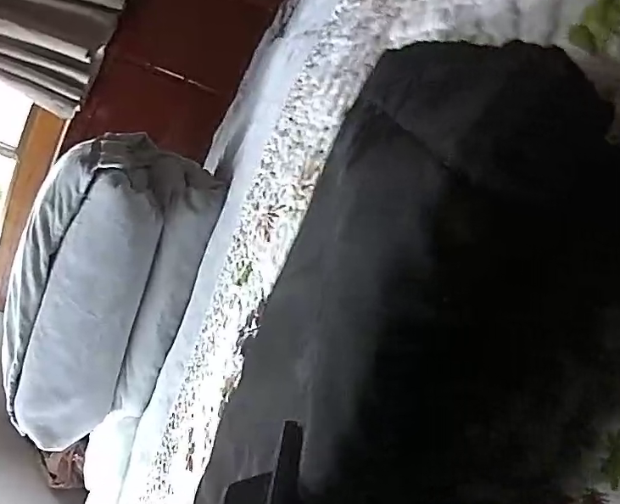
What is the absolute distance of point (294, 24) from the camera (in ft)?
3.981

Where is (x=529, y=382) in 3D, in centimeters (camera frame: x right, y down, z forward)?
(6.0, 3.5, 13.0)

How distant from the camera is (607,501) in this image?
97mm

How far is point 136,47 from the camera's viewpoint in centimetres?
196.2

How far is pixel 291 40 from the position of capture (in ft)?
3.608

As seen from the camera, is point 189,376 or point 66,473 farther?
point 66,473

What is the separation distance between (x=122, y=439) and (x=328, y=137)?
120.1cm

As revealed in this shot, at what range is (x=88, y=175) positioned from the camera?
1132mm

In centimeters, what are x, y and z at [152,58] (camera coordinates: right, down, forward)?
(-64.8, -80.0, 197.7)

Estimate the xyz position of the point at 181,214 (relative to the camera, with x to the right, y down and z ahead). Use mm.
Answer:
(-283, -86, 1131)

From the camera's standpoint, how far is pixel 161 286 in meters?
1.153

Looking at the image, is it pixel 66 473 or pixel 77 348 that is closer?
pixel 77 348

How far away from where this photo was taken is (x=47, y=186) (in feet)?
3.957

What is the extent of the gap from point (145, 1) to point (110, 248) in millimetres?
1337

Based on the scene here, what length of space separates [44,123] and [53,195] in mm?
1163

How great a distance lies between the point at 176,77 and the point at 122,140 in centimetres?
77.2

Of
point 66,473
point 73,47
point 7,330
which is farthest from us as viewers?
point 66,473

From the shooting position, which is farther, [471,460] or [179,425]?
[179,425]

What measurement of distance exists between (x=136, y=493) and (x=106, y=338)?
0.362 metres

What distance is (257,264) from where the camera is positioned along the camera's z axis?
552 millimetres

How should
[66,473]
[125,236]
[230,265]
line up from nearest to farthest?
[230,265]
[125,236]
[66,473]

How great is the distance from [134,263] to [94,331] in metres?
0.192

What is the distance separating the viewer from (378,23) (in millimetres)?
411
